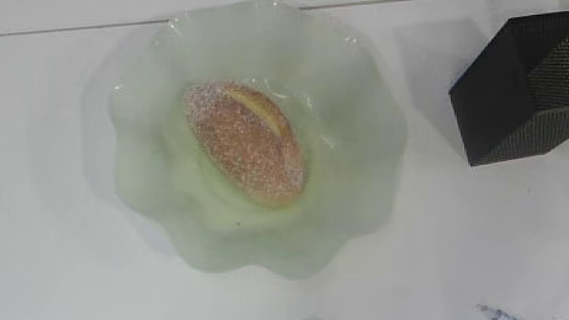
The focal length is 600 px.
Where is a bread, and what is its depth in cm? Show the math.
Pixel: (242, 129)
Opposite edges: (211, 83), (290, 202)
Span in the image = √((290 - 211)² + (202 - 83)²) = 143 px
Real span ≈ 10.7 cm
Distance from the camera = focal length · real span / span in the image = 600 · 10.7 / 143 = 44.9 cm
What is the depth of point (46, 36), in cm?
49.7
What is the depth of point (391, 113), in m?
0.457
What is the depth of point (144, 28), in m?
0.508
